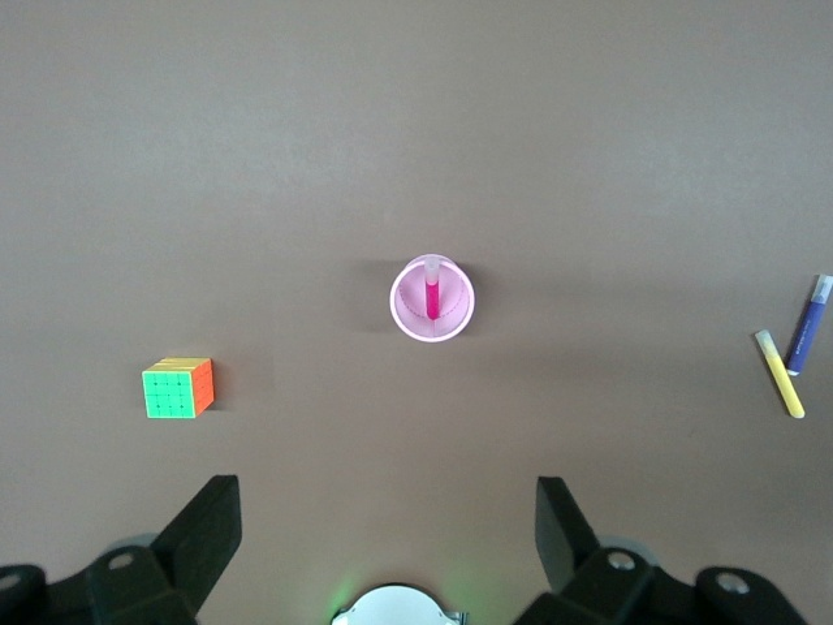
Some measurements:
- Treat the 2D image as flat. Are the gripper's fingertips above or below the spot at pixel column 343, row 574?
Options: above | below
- above
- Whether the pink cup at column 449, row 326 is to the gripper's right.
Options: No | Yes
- Yes
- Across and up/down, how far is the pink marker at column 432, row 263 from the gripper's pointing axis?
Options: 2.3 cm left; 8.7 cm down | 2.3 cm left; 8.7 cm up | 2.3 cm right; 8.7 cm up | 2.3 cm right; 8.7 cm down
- 2.3 cm right; 8.7 cm up
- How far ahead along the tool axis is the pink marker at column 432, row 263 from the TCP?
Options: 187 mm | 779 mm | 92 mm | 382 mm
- 382 mm
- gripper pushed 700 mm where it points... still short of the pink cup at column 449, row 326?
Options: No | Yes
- No
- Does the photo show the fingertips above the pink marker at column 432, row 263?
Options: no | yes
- no
